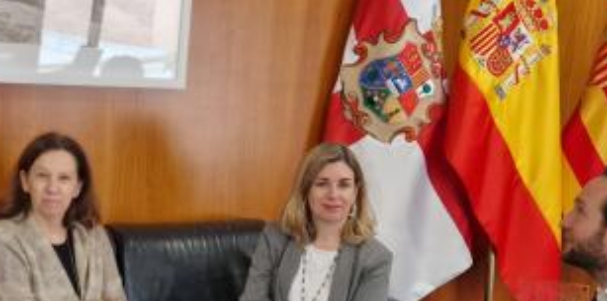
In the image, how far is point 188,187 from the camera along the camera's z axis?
139 inches

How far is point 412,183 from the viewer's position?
3726 millimetres

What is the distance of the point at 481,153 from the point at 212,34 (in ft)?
3.34

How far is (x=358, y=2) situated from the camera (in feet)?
12.1

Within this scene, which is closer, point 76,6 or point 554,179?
point 76,6

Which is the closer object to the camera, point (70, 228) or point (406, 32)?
point (70, 228)

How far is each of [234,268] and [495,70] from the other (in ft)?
3.81

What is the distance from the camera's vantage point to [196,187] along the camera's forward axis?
3557mm

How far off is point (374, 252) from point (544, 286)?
88cm

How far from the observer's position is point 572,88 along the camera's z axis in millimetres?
4244

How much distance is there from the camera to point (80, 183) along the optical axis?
2.87 metres

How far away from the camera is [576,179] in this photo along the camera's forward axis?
12.7 feet

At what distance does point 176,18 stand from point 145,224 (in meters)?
0.68

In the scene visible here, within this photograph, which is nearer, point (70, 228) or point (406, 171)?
point (70, 228)

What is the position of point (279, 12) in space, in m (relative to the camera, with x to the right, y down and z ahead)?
(-0.09, -0.48, 3.63)

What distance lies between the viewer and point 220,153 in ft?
11.8

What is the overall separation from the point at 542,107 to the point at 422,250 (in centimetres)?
65

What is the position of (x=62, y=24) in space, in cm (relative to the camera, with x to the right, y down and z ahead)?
(-75, -39, 318)

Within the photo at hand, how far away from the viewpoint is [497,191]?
145 inches

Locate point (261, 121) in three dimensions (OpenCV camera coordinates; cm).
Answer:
(-15, -10, 365)

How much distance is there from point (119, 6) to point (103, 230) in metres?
0.75
